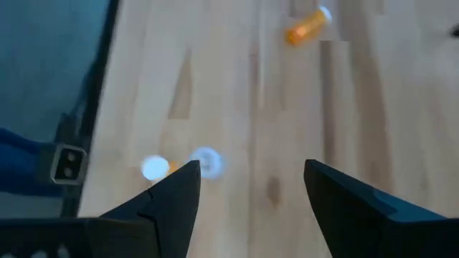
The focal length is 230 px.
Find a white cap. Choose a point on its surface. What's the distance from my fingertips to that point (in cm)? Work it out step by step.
Where the fingertips would meet: pixel (256, 168), depth ≈ 10.9 cm
White cap: pixel (155, 164), depth ≈ 24.4 cm
Forward = object depth − fingertip depth = 24.4 − 10.9 = 13.5 cm
Right of the fingertips ≈ -9.3 cm
Down from the fingertips ≈ 1.9 cm
Total distance = √(forward² + right² + down²) = √(13.5² + (-9.3)² + 1.9²) = 16.5 cm
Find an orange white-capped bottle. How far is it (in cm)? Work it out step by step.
Location: (308, 28)
Opposite edges: (288, 42), (330, 13)
Size in the image = √((330 − 288)² + (42 − 13)²) = 51 px
True size ≈ 7.0 cm
Depth = focal length × true size ÷ size in the image = 230 × 7.0 ÷ 51 = 31.6 cm
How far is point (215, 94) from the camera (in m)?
0.326
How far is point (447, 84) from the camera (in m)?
0.319
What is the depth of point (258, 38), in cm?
34.6
